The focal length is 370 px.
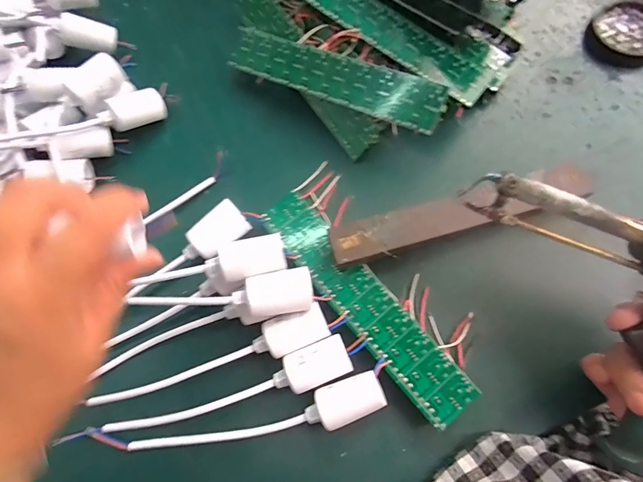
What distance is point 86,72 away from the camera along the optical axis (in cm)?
30.7

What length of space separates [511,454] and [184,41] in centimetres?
44.7

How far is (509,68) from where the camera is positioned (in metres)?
0.349

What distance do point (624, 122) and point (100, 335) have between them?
0.418m

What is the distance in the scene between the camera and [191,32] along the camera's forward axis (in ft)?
1.252

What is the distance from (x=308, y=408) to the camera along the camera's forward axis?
260 mm

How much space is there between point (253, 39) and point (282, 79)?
52 mm

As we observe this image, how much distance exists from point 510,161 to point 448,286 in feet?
0.441

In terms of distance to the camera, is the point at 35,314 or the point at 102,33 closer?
the point at 35,314

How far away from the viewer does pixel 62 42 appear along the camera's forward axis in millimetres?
358

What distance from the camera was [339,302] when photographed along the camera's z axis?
0.282 m

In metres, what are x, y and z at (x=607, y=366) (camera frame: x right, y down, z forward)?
(0.180, 0.079, 0.235)

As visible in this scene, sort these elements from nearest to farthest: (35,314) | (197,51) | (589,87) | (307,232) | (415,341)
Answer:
(35,314)
(415,341)
(307,232)
(589,87)
(197,51)

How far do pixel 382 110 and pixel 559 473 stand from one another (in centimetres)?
26.0

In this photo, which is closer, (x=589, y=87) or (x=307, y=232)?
(x=307, y=232)

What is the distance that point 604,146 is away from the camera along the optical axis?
0.316 m

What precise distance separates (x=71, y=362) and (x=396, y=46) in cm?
31.0

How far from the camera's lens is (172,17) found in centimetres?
39.0

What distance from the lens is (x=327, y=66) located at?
1.013ft

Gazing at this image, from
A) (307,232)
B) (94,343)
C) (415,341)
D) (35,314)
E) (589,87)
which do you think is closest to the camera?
(35,314)

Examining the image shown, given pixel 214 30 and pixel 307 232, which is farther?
pixel 214 30

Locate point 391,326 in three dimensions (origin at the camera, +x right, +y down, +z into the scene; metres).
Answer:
(0.051, 0.062, 0.274)

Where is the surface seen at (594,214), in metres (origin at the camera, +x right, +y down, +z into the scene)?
(0.151, -0.015, 0.206)
